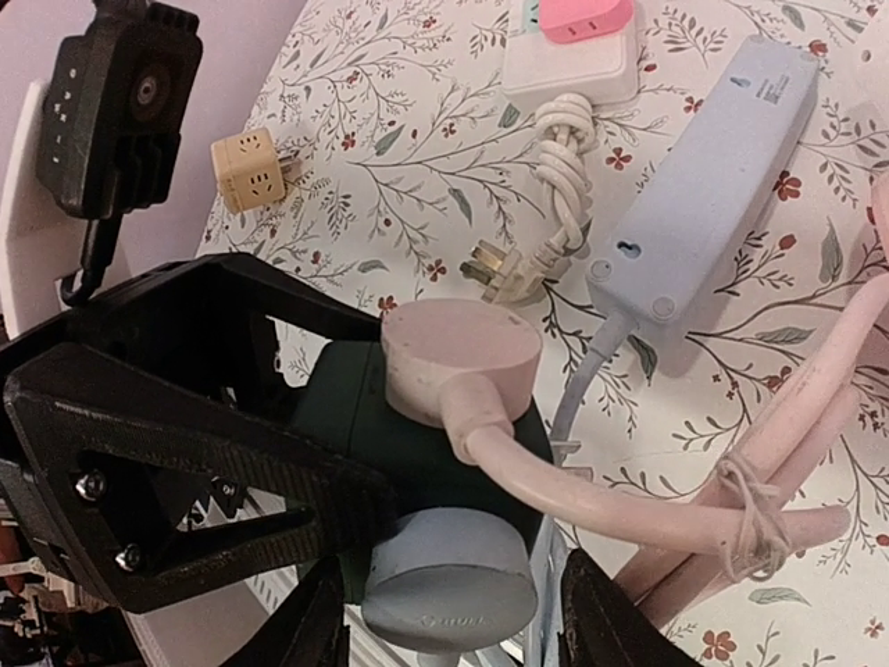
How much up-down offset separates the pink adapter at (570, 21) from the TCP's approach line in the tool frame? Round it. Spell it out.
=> Up by fifteen centimetres.
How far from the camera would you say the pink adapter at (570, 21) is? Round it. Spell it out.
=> Twenty-one centimetres.
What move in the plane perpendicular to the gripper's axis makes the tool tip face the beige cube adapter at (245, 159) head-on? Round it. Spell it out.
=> Left by eighteen centimetres, up by seven centimetres.
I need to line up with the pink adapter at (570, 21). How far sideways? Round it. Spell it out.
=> Right by seven centimetres.
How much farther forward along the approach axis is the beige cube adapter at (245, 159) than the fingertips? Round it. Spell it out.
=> Thirty-four centimetres.
